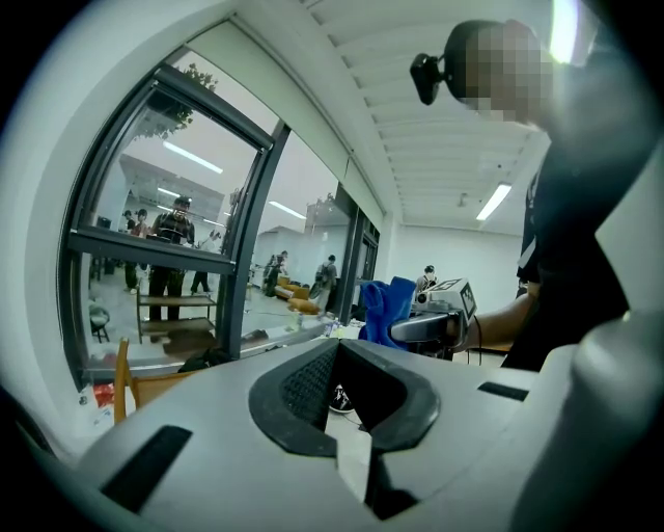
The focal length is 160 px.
**Question:** Quick one: depth of the point at [218, 179]?
a) 0.48 meters
b) 0.33 meters
c) 0.70 meters
**Answer:** c)

**Question:** Checking: how far is the point at [300, 165] from the point at [218, 179]?
a) 1.25 meters
b) 0.71 meters
c) 0.23 meters
d) 0.40 meters
**Answer:** b)

**Question:** What's the camera depth reading for the point at [393, 266]?
a) 7.57 meters
b) 1.59 meters
c) 3.47 meters
**Answer:** c)

